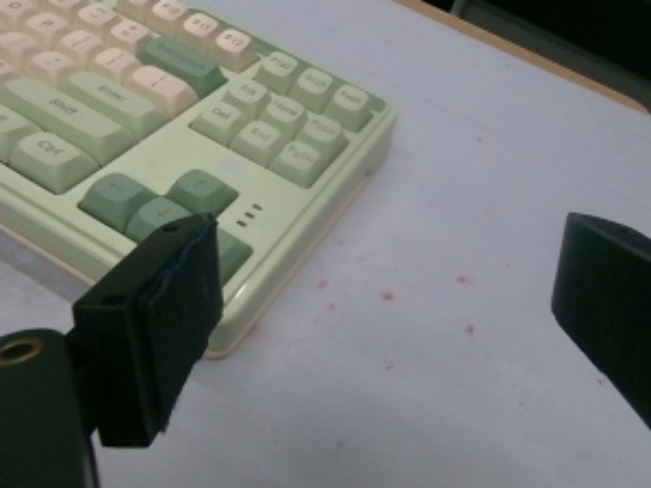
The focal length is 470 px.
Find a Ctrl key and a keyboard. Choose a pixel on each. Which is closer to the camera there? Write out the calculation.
Ctrl key: pixel (46, 159), depth ≈ 15.8 cm
Keyboard: pixel (103, 113), depth ≈ 18.5 cm
Depths: 15.8 < 18.5
Closer to the camera: Ctrl key
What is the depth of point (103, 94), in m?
0.187
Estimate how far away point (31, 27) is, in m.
0.204
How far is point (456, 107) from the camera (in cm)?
32.7
